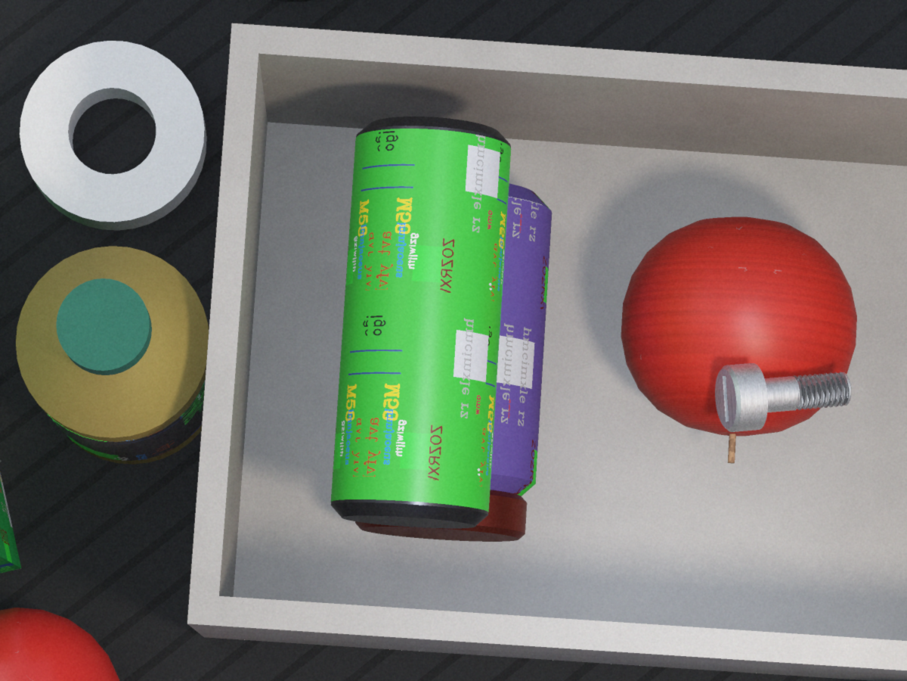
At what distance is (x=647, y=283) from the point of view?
1.12m

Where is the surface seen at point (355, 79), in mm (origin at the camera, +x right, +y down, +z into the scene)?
(-34, -90, 1100)

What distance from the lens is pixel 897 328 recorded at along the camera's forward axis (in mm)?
1183

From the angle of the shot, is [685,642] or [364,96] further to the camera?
[364,96]

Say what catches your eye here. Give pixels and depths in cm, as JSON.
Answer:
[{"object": "bolt", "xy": [765, 396], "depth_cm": 108.2}, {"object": "bottle", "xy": [116, 353], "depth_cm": 103.4}]

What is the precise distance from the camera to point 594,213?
1.19 meters

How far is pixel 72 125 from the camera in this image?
1177 mm

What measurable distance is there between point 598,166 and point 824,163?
3.32 inches

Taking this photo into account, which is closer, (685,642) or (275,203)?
(685,642)

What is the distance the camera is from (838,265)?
44.62 inches

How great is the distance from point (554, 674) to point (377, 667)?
0.06 m

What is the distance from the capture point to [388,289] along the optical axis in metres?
1.06

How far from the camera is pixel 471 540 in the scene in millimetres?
1157

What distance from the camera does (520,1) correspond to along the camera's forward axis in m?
1.20

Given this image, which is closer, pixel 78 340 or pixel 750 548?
pixel 78 340

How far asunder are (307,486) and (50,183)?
0.14 meters

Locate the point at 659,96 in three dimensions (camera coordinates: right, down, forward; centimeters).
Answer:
(7.0, -8.3, 109.7)

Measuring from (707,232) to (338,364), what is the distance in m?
0.15
